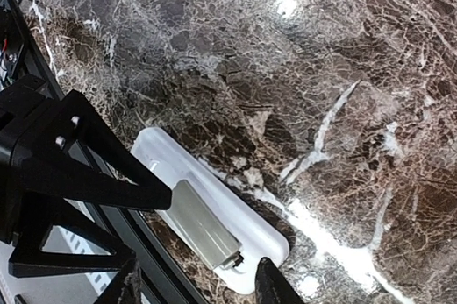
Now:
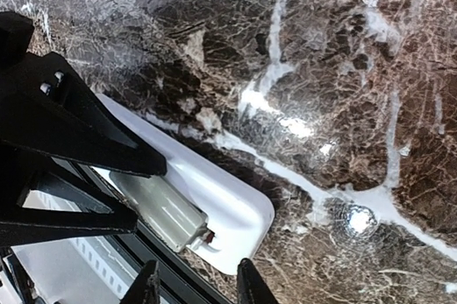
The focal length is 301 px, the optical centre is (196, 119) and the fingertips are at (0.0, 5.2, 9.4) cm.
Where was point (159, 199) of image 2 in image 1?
[204, 228]
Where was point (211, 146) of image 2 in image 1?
[249, 197]
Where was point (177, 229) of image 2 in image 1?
[216, 252]
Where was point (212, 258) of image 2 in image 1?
[232, 279]
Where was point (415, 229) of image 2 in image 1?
[383, 280]
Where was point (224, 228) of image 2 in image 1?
[251, 256]
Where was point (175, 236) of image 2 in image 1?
[212, 258]
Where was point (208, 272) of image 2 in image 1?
[211, 293]
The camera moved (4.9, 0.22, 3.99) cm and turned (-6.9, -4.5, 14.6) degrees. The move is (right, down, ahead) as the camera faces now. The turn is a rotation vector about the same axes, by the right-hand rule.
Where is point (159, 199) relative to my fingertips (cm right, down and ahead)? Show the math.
Same point in image 1: (204, 228)
Lens distortion: small
With the camera's turn undone = (204, 228) rotated by (6.9, 4.5, -14.6) degrees = (249, 181)
Shift in x = 249 − 159 = 90 px
Pixels from centre = 249 − 196 = 53 px
Depth = (focal length × move right − pixels from centre × move ahead) / shift = (301 × 4.9 − 53 × 3.99) / 90 = (1474.9 − 211.47) / 90 = 1263.43 / 90 = 14.0 cm
Right of the camera = (x − centre x) × depth / focal length = (159 − 196) × 14.0 / 301 = -1.7 cm
Down from the camera = (y − centre y) × depth / focal length = (199 − 119) × 14.0 / 301 = 3.7 cm
From the fingertips = (right, down, depth) − fingertips = (-1.7, 3.7, 14.0) − (0.0, 5.2, 9.4) = (-1.7, -1.5, 4.6) cm
Is that point where the fingertips would close? no
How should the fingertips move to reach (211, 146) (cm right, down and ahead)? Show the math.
Same point in image 1: (249, 197)
Lens distortion: small
With the camera's turn undone = (249, 197) rotated by (6.9, 4.5, -14.6) degrees = (286, 142)
Shift in x = 286 − 211 = 75 px
Pixels from centre = 286 − 196 = 90 px
Depth = (focal length × move right − pixels from centre × move ahead) / shift = (301 × 4.9 − 90 × 3.99) / 75 = (1474.9 − 359.1) / 75 = 1115.8 / 75 = 14.9 cm
Right of the camera = (x − centre x) × depth / focal length = (211 − 196) × 14.9 / 301 = 0.7 cm
Down from the camera = (y − centre y) × depth / focal length = (146 − 119) × 14.9 / 301 = 1.3 cm
From the fingertips = (right, down, depth) − fingertips = (0.7, 1.3, 14.9) − (0.0, 5.2, 9.4) = (0.7, -3.9, 5.5) cm
Is that point where the fingertips would close? no
